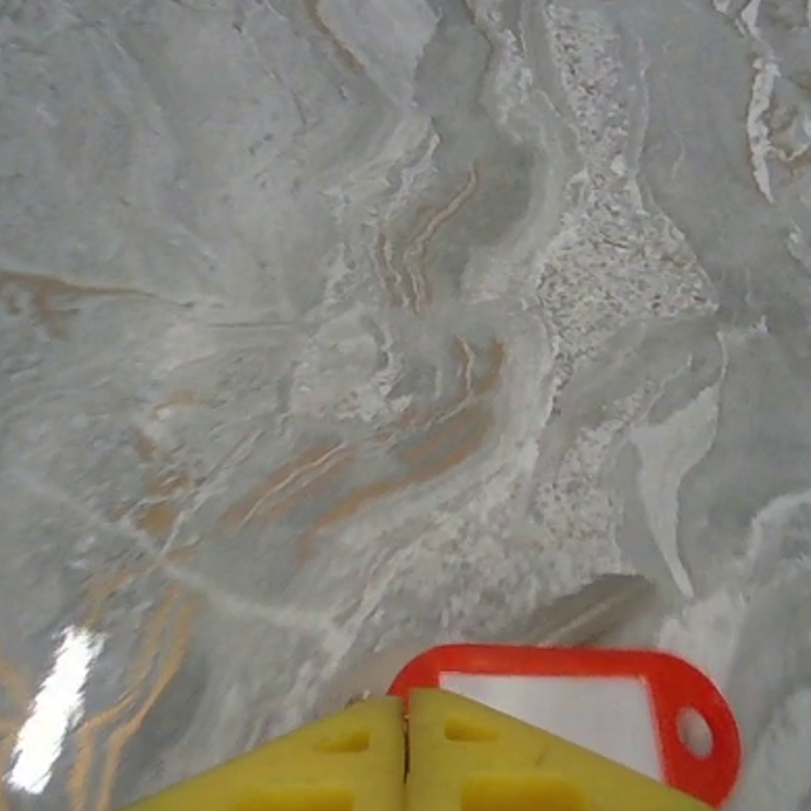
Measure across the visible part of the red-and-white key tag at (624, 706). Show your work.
Real span ≈ 4.3 cm
Opposite edges: (446, 645), (738, 745)
Span in pixels = √((738 − 446)² + (745 − 645)²) = 309 px
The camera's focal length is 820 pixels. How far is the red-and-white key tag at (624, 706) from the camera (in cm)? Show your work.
Distance from the camera = focal length × real span / span in pixels = 820 × 4.3 / 309 = 11.4 cm
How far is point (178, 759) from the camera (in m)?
0.114
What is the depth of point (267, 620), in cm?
12.3
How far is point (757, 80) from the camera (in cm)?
17.8
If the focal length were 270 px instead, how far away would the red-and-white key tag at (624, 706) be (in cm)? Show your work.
Distance from the camera = focal length × real span / span in pixels = 270 × 4.3 / 309 = 3.8 cm
